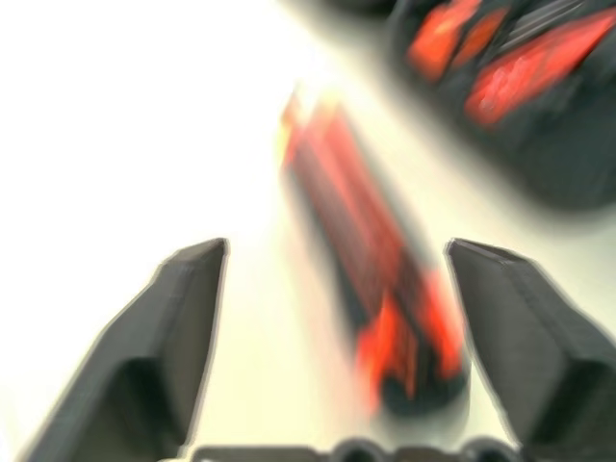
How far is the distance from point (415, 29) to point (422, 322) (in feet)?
0.472

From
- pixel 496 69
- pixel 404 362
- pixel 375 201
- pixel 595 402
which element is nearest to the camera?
pixel 595 402

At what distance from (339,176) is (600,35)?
0.147m

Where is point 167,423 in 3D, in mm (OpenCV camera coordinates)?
(-25, 35, 69)

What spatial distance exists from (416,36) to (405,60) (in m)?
0.012

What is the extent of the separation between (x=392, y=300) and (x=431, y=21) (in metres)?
0.141

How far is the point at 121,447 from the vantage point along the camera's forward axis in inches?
2.45

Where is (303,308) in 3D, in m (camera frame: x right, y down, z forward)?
(-0.001, 0.028, 0.140)

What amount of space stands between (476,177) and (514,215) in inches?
0.89

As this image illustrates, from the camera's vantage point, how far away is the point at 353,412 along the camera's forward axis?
5.03 inches

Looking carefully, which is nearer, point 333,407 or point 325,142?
point 333,407

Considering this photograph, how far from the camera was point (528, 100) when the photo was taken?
16.1 cm

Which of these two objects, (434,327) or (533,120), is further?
(533,120)

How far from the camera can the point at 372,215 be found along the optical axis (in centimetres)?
14.2

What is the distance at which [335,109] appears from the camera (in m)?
0.178

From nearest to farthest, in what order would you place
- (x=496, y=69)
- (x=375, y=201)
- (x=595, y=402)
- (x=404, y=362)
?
1. (x=595, y=402)
2. (x=404, y=362)
3. (x=375, y=201)
4. (x=496, y=69)

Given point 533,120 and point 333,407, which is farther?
point 533,120

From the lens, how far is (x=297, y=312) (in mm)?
140

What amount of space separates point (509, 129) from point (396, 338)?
10.8cm

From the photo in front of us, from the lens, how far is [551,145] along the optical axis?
16.1 centimetres

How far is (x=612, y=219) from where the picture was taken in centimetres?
16.2

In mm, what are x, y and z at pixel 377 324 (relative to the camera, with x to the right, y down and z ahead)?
(24, 31, 125)

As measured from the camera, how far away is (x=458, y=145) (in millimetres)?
174
